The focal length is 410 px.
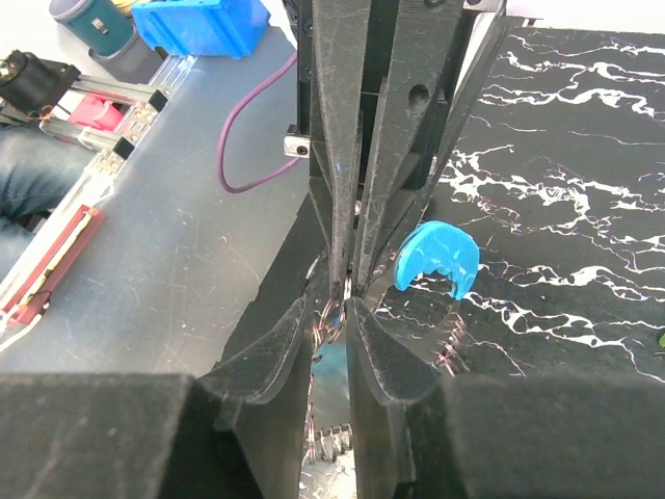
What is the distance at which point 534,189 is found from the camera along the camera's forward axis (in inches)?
17.39

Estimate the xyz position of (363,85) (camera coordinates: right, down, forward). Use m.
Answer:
(0.013, -0.072, 0.174)

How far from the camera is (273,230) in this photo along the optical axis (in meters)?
0.538

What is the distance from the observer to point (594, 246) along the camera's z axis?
397 millimetres

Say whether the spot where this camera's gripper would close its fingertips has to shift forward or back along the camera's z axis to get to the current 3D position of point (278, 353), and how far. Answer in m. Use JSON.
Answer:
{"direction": "back", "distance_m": 0.058}

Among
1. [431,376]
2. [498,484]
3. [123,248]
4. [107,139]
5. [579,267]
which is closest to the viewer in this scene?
[498,484]

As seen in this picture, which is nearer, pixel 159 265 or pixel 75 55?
pixel 159 265

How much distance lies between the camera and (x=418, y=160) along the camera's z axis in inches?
7.00

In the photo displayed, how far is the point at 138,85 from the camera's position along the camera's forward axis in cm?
75.5

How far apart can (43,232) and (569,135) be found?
815 millimetres

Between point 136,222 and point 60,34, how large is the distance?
1.803 metres

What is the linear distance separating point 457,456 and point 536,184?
47.4 centimetres

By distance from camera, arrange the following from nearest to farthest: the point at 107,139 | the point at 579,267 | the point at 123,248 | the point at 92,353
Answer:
the point at 579,267 → the point at 92,353 → the point at 123,248 → the point at 107,139

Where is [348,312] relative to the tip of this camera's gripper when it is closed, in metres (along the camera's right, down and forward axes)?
(0.006, -0.001, -0.020)

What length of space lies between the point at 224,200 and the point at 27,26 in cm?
189.1

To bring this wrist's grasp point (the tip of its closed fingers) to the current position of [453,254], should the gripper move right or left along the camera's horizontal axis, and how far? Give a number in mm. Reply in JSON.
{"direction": "right", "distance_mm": 55}

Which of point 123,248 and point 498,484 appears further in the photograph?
point 123,248

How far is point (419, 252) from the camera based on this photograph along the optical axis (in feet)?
0.563

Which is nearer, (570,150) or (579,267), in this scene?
(579,267)

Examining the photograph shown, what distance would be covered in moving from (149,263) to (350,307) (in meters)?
0.532

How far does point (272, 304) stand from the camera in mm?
491

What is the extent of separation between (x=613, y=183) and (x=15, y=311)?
794 mm

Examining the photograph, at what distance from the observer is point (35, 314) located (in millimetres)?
617

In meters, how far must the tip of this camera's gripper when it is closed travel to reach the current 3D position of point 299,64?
0.109

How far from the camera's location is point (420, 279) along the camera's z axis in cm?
44.3

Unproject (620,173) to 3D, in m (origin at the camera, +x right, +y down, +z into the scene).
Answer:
(0.299, -0.083, 0.418)

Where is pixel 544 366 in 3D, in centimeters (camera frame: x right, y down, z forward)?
(19.4, 10.3, 37.0)
